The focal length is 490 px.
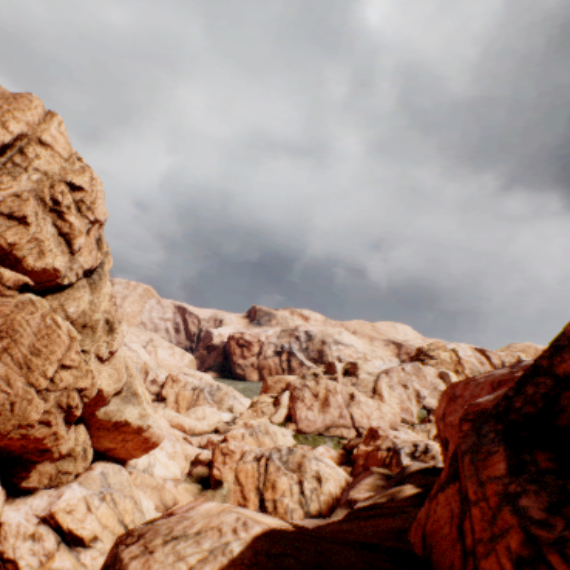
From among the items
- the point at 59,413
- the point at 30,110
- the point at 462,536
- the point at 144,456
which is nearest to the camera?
the point at 462,536

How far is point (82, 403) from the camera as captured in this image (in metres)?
30.0

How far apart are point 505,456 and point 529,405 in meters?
1.37

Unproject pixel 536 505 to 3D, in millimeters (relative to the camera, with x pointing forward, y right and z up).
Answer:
(9326, 4422, -4019)

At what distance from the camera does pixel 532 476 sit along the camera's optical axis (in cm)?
988

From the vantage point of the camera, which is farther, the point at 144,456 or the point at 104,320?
the point at 144,456

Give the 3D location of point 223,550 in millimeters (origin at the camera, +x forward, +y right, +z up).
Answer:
(12344, -1638, -7096)

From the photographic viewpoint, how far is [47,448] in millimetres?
30362

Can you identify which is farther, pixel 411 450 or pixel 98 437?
pixel 411 450

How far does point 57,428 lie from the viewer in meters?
28.6

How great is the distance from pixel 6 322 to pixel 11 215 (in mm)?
7651

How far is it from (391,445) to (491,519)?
124 feet

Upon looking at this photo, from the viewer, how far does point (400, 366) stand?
64.8m

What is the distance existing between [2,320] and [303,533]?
20253 mm

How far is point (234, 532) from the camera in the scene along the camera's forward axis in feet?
42.6

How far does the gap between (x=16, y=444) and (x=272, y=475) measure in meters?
21.0

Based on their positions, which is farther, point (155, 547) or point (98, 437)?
point (98, 437)

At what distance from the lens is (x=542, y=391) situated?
37.3ft

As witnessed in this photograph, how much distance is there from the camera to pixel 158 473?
41.3 metres

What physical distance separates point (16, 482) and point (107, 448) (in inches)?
281

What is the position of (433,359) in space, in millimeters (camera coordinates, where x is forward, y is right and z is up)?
(70794, 19529, -10584)

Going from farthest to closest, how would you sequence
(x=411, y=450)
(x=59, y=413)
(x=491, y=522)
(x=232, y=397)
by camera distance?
(x=232, y=397)
(x=411, y=450)
(x=59, y=413)
(x=491, y=522)

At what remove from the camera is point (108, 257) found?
3835 centimetres
